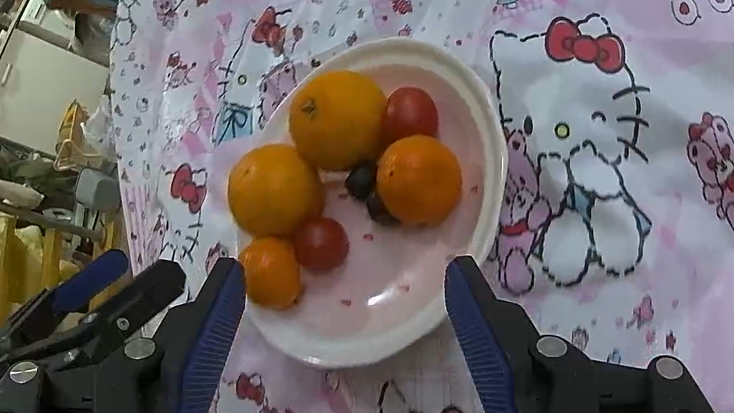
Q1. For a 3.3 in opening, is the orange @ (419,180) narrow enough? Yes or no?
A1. yes

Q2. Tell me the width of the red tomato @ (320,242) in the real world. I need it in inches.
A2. 1.3 in, roughly.

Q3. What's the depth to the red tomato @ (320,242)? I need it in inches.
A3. It's roughly 9.6 in from the lens.

